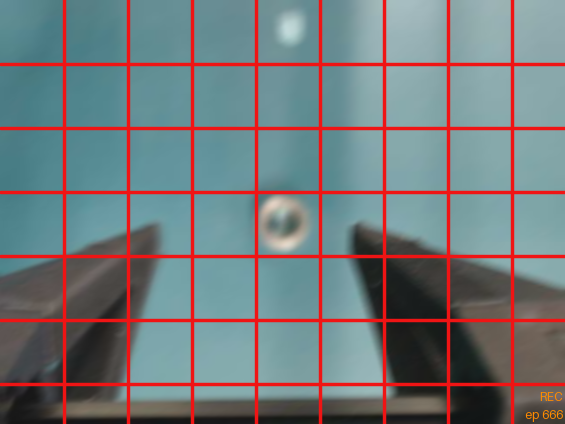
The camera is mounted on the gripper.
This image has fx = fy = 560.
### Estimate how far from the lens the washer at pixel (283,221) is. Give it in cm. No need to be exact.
28 cm

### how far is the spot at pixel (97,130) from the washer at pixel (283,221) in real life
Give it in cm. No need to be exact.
10 cm

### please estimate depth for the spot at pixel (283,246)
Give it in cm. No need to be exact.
27 cm

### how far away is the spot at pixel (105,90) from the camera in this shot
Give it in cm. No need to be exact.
28 cm

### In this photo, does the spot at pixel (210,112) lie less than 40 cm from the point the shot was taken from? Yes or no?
yes

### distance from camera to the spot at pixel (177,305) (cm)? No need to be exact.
28 cm

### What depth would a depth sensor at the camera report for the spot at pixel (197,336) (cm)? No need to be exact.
27 cm

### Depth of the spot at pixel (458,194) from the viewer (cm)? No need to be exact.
29 cm

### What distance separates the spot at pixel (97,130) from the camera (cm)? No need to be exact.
28 cm

